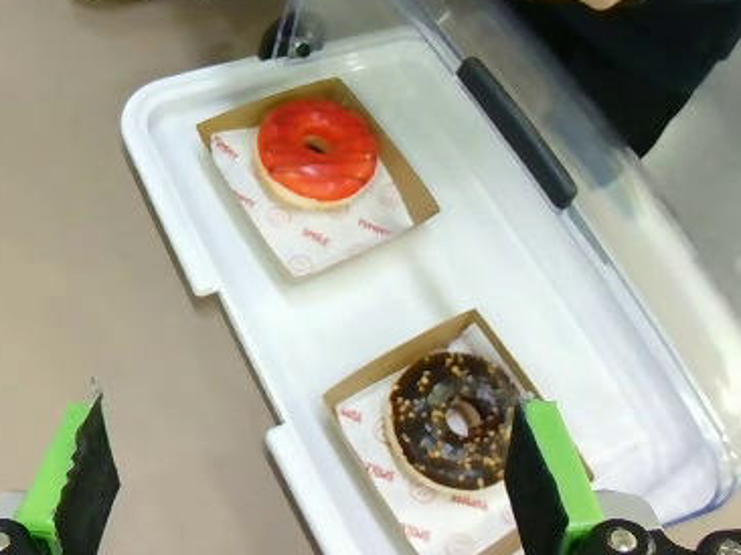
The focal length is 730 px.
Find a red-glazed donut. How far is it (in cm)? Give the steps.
Position in the image: (318, 148)
Endpoints: (258, 153), (377, 153)
Apparent span = 377 - 258 = 119 px
True span ≈ 8.7 cm
Distance from the camera = focal length * true span / apparent span = 730 * 8.7 / 119 = 53.4 cm
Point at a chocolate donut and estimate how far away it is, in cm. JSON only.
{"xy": [452, 402], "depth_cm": 44.1}
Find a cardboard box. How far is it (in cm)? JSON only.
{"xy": [436, 339], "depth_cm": 46.6}
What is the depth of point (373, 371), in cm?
44.8
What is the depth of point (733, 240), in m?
1.851
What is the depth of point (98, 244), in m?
0.499
